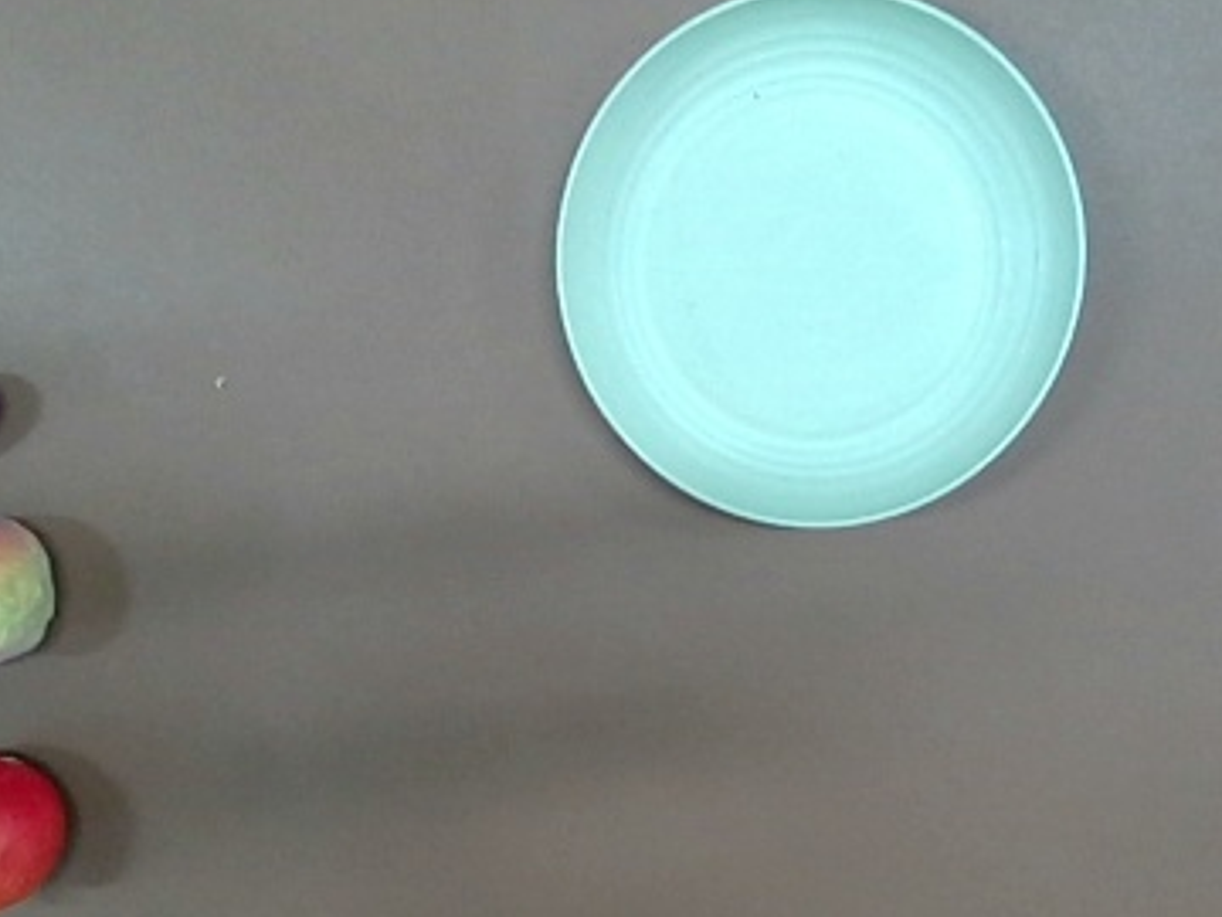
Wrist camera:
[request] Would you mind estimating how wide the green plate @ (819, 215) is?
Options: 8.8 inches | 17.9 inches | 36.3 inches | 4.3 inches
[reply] 8.8 inches
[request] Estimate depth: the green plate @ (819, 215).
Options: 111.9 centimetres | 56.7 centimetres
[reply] 56.7 centimetres
